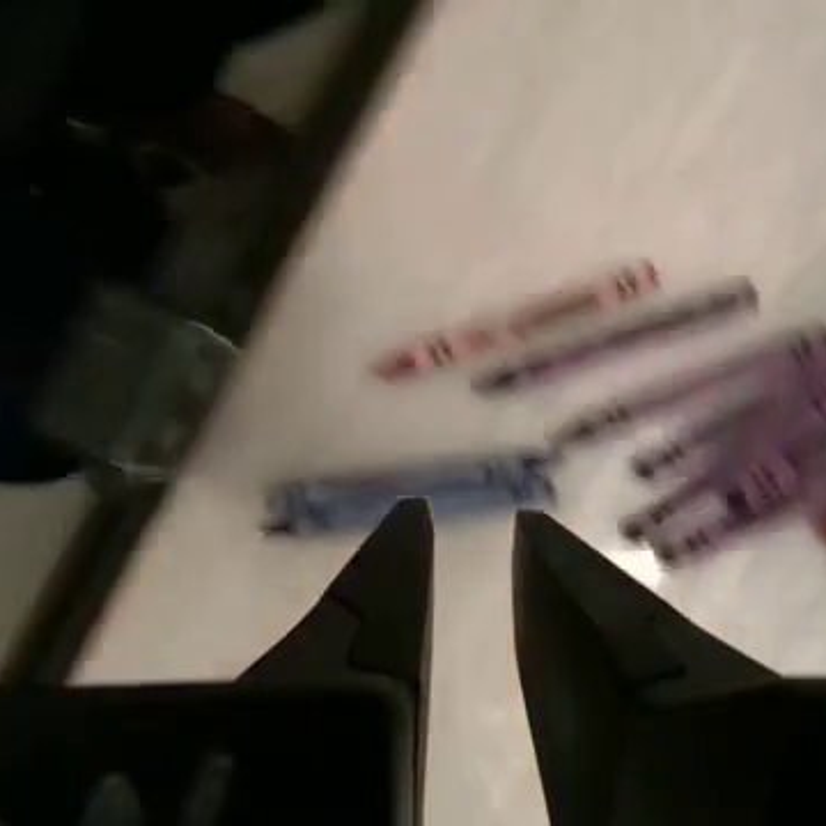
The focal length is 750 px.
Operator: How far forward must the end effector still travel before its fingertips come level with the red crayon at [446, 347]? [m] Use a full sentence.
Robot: The forward distance from the fingertips along the gripper's axis to the red crayon at [446, 347] is 0.138 m.
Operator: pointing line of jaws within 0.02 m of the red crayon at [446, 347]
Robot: Yes.
